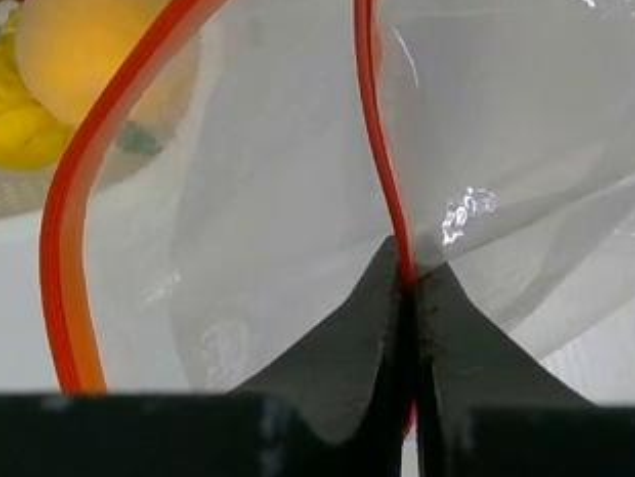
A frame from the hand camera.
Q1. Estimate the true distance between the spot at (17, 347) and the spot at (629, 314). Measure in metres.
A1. about 0.365 meters

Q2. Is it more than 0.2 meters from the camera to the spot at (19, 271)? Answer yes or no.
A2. yes

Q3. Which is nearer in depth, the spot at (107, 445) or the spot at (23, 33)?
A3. the spot at (107, 445)

